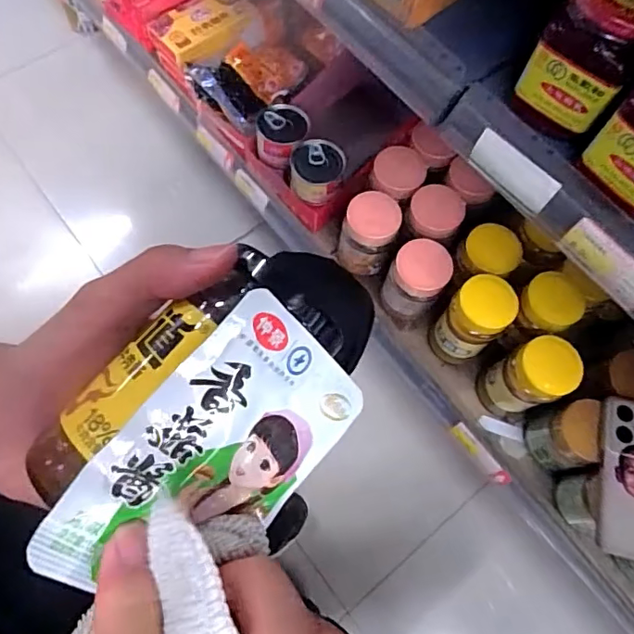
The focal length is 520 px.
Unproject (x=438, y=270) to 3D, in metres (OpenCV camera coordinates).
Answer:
(0.153, -0.059, 0.659)

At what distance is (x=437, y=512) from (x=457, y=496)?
4.2 cm

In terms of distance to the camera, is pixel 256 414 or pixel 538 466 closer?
pixel 256 414

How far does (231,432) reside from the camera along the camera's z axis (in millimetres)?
162

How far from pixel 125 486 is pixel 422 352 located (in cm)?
62.2

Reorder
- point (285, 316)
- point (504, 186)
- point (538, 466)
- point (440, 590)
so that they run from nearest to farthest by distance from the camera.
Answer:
point (285, 316)
point (504, 186)
point (538, 466)
point (440, 590)

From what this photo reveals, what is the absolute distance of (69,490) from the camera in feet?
0.466

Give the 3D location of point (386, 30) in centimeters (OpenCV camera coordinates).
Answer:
(6.3, -26.0, 47.5)

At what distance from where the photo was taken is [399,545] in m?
0.832

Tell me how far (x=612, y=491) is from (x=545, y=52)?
0.450m

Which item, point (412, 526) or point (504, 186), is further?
point (412, 526)

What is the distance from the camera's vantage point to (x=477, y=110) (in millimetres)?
445

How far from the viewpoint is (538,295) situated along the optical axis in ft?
2.019

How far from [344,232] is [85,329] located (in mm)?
546

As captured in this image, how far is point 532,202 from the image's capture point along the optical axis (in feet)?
1.438

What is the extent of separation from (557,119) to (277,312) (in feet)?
1.149

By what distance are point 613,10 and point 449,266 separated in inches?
13.75

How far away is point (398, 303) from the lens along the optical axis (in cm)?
70.9

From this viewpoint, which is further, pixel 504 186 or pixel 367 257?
pixel 367 257

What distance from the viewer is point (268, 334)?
0.162 m

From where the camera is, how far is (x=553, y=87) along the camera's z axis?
1.284ft

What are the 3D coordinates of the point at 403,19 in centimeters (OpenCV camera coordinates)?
(7.6, -26.2, 46.2)

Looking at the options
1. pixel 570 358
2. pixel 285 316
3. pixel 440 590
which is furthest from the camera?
pixel 440 590
